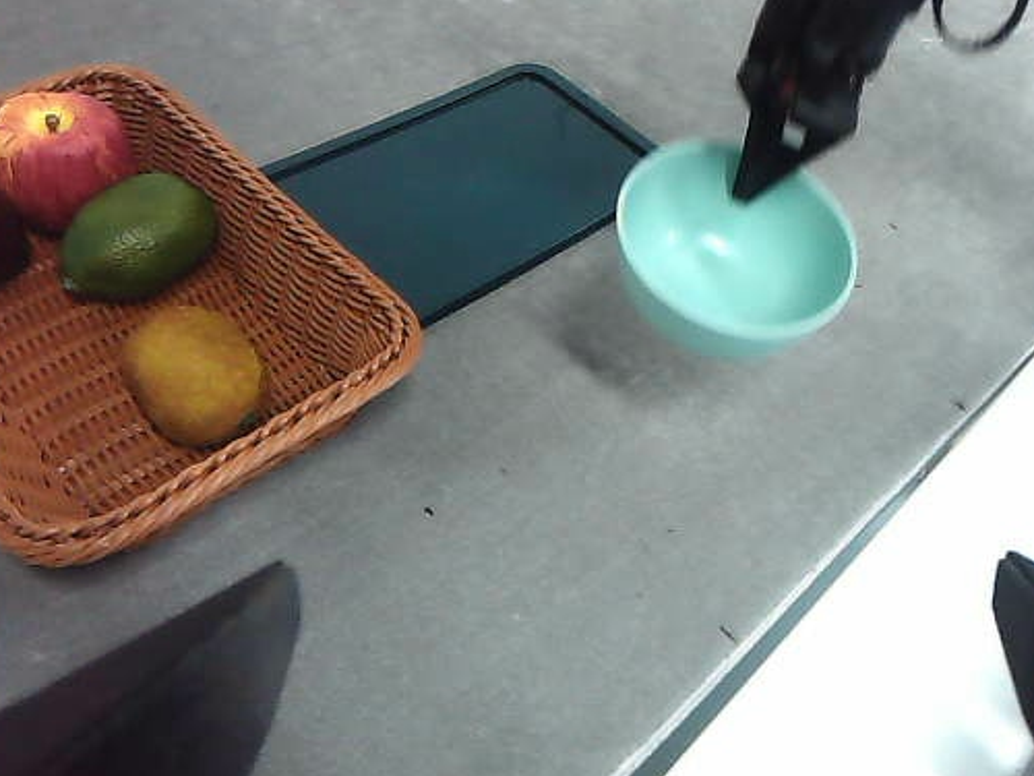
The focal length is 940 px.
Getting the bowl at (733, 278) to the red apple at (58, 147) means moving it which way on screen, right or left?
left
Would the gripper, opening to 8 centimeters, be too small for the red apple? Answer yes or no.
No.
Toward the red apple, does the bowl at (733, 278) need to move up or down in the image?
up
